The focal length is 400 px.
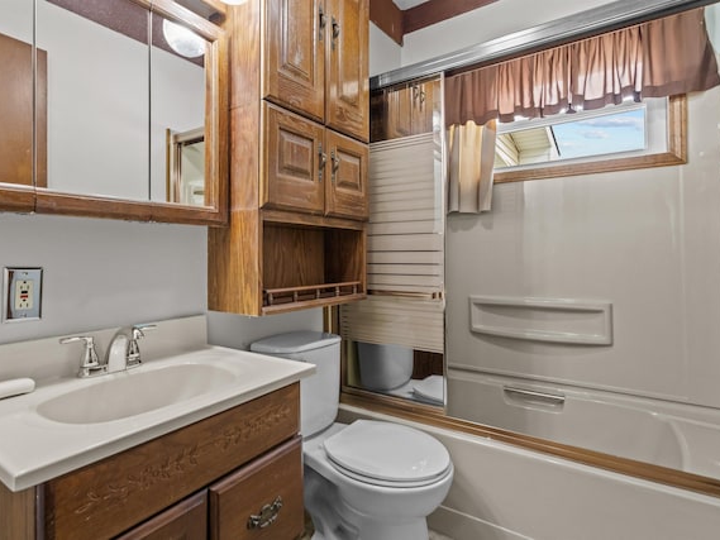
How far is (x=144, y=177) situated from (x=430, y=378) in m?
1.46

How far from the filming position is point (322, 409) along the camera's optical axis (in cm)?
164

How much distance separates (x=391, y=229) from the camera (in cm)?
190

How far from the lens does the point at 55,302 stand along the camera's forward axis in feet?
3.46

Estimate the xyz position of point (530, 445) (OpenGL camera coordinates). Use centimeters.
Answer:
(67, -69, -159)

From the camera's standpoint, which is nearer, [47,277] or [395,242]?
[47,277]

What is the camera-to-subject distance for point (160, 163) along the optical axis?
1204 mm

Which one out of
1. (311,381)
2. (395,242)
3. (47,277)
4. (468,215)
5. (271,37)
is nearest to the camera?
(47,277)

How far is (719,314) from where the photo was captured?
1.80 metres

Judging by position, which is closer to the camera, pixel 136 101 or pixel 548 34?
pixel 136 101

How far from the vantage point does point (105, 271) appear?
116 centimetres

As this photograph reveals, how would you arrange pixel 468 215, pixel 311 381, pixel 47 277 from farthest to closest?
pixel 468 215 > pixel 311 381 > pixel 47 277

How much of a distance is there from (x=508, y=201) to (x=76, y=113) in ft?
6.59

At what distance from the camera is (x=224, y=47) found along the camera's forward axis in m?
1.34

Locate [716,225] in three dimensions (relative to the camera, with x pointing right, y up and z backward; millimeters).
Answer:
(1564, 194, -1782)

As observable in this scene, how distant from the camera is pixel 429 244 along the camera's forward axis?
183 cm

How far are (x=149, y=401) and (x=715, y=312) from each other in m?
2.29

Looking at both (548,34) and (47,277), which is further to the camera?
(548,34)

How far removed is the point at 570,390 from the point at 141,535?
2.05 m

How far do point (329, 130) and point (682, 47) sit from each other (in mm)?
1491

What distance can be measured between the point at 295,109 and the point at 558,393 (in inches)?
75.7

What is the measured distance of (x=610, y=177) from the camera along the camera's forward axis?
2.04m

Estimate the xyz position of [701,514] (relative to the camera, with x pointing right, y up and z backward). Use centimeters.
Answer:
(109, -78, -130)
